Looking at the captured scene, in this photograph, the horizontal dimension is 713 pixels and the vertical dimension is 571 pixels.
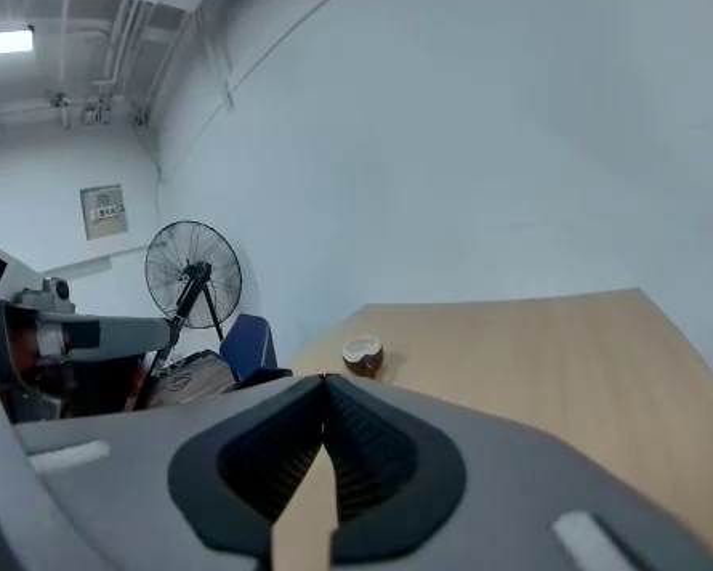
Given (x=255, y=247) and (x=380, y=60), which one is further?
(x=255, y=247)

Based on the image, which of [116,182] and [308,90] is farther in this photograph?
[116,182]

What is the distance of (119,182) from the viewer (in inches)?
70.92

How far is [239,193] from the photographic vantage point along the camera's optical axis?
1.35m

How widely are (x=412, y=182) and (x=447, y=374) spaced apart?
0.62m

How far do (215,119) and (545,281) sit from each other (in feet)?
6.65

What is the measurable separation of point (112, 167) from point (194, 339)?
231.3cm

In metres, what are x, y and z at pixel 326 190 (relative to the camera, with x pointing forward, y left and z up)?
(1.006, 0.130, 0.421)

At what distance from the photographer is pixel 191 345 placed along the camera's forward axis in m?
2.61

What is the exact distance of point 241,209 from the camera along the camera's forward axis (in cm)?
139.0

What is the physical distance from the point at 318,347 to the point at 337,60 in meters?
1.13

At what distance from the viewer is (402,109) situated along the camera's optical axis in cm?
72.0

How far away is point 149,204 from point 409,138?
9.587 feet

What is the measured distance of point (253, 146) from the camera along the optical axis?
116.3cm

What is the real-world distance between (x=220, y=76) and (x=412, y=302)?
71.75 inches

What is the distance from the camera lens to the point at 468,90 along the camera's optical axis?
593mm

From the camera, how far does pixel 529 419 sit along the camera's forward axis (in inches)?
13.32

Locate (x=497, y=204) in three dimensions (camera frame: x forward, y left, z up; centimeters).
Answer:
(68.4, -44.4, 24.0)

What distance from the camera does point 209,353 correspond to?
2755 mm

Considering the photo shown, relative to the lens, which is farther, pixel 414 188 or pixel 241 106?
pixel 241 106

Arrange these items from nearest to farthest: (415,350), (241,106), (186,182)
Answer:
(415,350) < (241,106) < (186,182)

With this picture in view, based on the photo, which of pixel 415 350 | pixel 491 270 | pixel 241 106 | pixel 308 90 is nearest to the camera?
pixel 415 350

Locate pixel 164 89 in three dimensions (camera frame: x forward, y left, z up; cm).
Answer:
(150.6, 190.8, 197.1)
